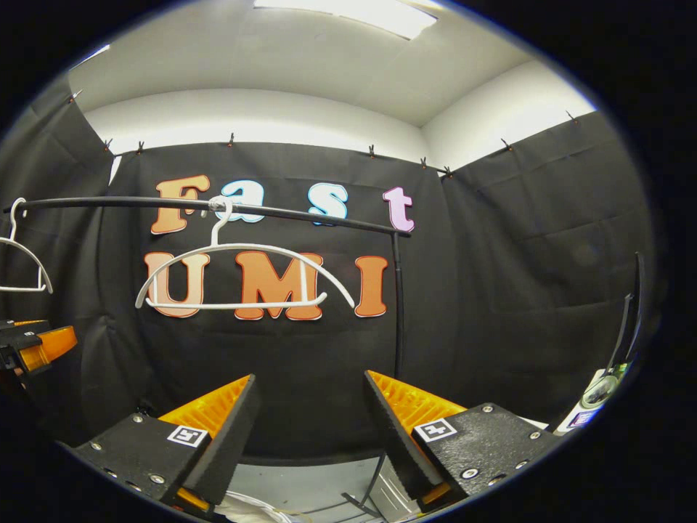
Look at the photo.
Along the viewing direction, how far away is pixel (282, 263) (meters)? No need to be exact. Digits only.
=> 1.00
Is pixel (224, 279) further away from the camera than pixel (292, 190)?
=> no
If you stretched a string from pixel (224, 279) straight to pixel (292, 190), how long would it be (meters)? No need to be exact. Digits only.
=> 0.58
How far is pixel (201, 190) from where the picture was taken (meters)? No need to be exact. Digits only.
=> 0.91
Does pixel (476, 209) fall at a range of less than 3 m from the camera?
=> yes
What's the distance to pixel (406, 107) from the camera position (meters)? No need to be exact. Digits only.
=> 1.90
